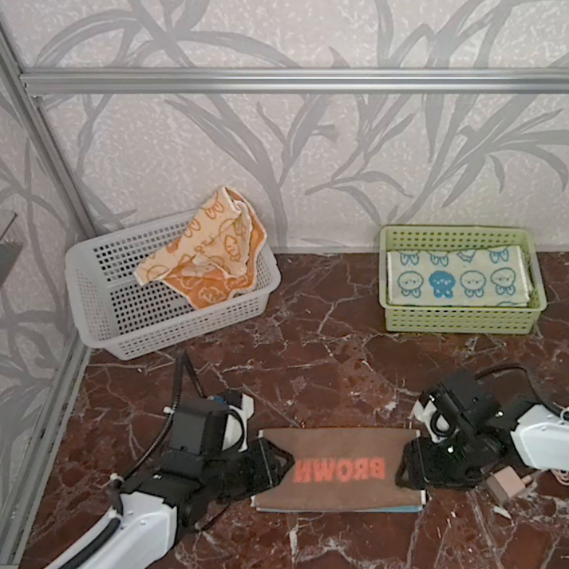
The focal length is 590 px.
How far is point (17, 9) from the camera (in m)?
0.894
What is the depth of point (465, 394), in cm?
75.2
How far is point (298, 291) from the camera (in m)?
1.183
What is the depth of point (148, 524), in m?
0.577
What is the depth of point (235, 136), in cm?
108.2
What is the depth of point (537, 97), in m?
1.026
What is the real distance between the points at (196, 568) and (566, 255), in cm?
93.1
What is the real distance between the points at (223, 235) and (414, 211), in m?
0.397
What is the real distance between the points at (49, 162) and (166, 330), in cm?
37.9
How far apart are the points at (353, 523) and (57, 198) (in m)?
0.817
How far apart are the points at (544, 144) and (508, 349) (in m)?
0.389
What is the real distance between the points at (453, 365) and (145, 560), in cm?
64.1
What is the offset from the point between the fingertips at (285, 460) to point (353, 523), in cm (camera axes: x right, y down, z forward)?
10.1, 9.7, 0.7
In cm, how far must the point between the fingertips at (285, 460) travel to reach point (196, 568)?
19.4
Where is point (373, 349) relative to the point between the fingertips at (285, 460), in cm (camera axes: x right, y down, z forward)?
13.8, -14.9, 21.4
